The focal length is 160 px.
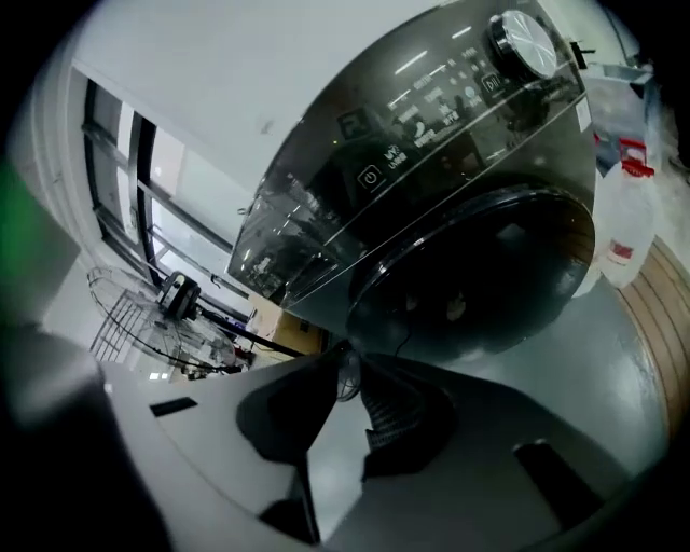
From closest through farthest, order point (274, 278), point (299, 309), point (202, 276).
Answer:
1. point (274, 278)
2. point (299, 309)
3. point (202, 276)

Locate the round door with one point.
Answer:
[474, 270]

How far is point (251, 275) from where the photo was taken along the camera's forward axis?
0.245 meters

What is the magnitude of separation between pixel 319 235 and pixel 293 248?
41 millimetres

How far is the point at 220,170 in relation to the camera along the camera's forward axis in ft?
2.412

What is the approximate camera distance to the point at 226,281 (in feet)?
6.608

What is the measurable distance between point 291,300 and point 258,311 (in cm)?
142.9

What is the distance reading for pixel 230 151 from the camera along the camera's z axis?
2.177 feet

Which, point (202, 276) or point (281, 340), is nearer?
point (281, 340)

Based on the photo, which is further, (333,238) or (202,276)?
(202,276)

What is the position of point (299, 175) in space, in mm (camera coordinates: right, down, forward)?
(-42, -87, 126)

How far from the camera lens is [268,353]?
1137 mm

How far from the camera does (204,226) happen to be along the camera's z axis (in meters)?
1.375

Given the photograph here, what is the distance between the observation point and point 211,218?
1.315 m

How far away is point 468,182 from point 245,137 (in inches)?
41.04

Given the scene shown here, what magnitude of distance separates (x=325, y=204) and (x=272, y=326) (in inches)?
46.58

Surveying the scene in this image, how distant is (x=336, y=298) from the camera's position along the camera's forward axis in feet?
0.847

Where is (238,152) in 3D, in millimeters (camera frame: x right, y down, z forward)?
(-601, -673, 674)
